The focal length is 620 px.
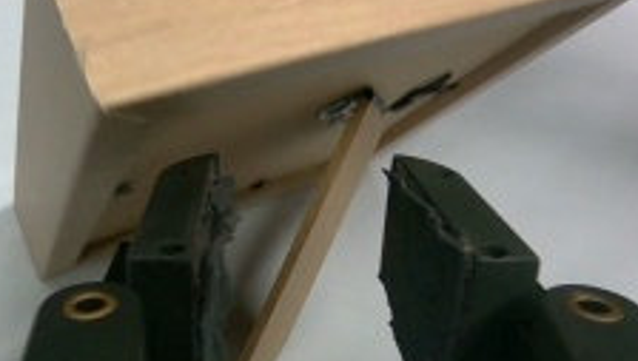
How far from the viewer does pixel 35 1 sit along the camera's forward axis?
3.24 inches

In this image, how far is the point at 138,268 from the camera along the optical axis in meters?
0.074

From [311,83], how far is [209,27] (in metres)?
0.026

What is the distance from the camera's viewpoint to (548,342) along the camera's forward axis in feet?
0.229

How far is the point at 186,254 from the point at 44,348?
0.020 m

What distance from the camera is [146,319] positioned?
7.5 centimetres

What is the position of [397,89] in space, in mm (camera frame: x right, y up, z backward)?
(16, 19, -134)

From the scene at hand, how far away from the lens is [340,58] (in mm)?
96

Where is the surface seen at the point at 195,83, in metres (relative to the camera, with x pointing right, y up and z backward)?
(-0.016, 0.013, -0.080)

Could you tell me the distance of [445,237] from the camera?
0.084m

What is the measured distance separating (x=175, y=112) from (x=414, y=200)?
3.9cm

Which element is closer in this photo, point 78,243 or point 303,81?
point 303,81

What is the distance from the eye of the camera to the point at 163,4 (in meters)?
0.081

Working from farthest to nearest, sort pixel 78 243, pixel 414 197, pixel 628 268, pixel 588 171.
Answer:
pixel 588 171, pixel 628 268, pixel 78 243, pixel 414 197

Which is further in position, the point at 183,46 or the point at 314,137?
the point at 314,137

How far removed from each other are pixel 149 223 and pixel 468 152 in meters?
0.185

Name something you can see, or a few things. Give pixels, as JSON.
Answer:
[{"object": "thin wooden strut", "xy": [303, 257]}]

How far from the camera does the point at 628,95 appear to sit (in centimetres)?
30.3
